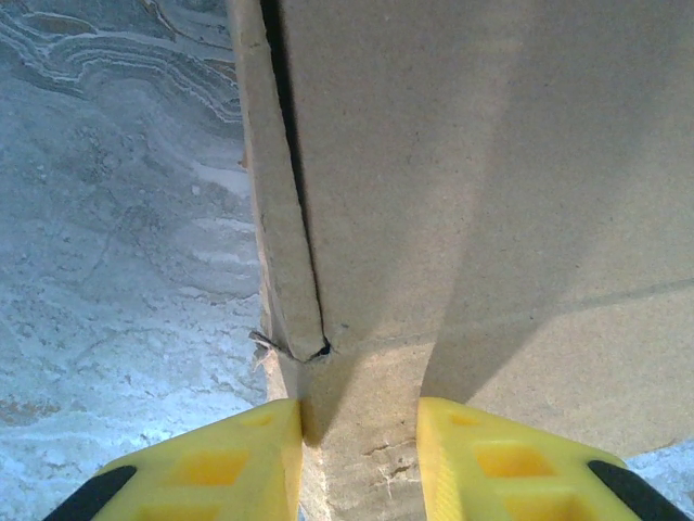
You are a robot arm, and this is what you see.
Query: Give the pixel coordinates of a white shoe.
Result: There isn't a white shoe in this view.
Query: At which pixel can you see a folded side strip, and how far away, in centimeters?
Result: (277,217), 7.7 centimeters
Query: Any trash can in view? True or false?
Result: false
